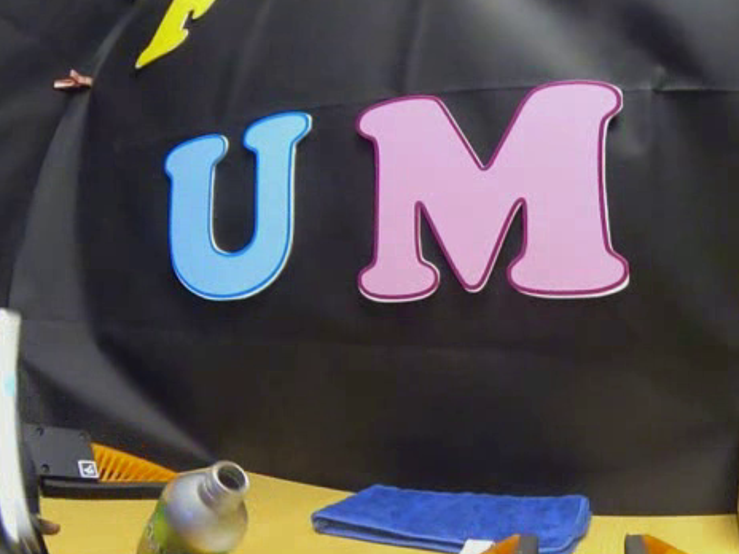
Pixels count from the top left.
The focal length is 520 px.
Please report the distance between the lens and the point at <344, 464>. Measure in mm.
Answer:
731 mm.
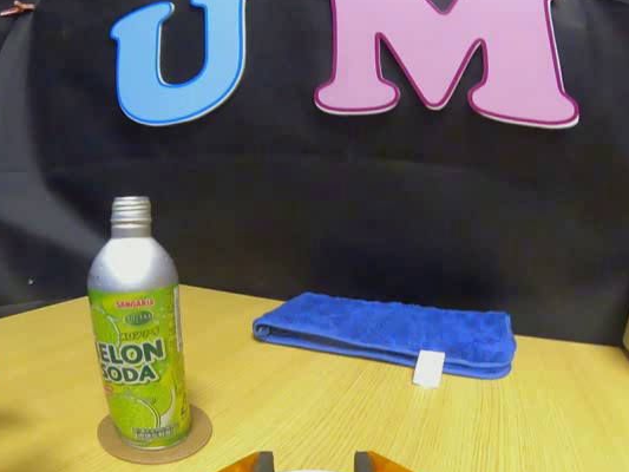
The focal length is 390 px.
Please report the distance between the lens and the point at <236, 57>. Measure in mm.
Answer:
542 mm.
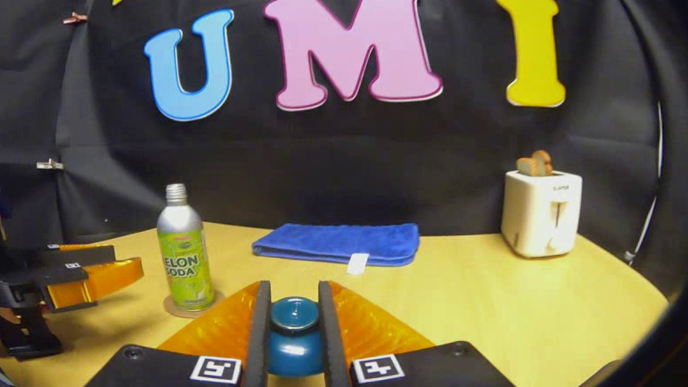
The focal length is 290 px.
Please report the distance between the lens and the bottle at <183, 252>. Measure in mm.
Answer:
271 mm.
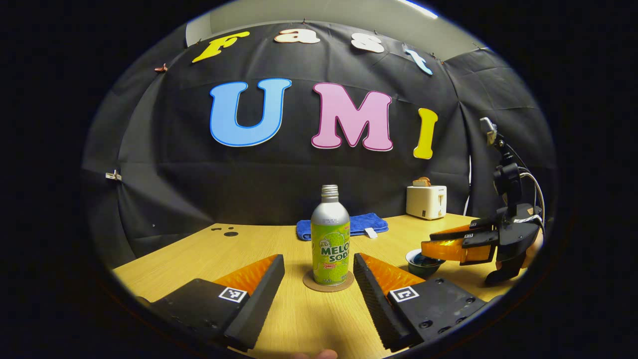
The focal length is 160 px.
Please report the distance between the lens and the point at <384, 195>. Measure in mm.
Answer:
565 mm.
